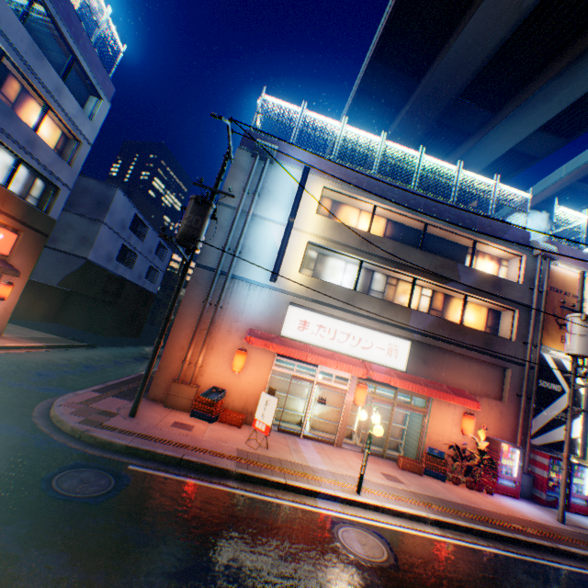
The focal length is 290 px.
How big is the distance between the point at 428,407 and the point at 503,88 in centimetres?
2383

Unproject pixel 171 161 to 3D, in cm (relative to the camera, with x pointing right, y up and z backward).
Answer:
(-3301, 3573, -7912)

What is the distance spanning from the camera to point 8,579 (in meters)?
3.47

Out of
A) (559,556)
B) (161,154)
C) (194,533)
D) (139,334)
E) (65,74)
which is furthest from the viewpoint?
(161,154)

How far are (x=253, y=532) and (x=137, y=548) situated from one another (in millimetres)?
2087

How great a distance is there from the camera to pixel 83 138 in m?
16.8

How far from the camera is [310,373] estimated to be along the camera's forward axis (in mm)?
14539

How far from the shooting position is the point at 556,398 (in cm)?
1417

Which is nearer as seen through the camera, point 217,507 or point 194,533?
point 194,533

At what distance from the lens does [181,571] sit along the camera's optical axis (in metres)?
4.28

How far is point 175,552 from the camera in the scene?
459 centimetres

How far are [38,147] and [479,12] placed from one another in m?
24.5

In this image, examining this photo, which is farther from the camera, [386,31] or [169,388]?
[386,31]

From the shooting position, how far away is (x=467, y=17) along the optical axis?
17.5 metres

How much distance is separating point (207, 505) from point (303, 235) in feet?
34.9

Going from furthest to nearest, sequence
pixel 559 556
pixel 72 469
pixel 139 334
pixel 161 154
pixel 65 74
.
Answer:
pixel 161 154 > pixel 139 334 > pixel 65 74 > pixel 559 556 > pixel 72 469

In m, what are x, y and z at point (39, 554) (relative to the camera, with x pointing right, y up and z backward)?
(-3.37, -3.46, -3.90)

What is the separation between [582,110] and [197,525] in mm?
33544

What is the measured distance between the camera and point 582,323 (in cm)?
1138

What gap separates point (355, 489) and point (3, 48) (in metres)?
20.2

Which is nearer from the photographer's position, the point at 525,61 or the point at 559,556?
the point at 559,556

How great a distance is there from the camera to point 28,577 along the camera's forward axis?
11.7 ft

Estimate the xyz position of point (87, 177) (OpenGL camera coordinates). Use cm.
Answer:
(-1575, 888, -2245)
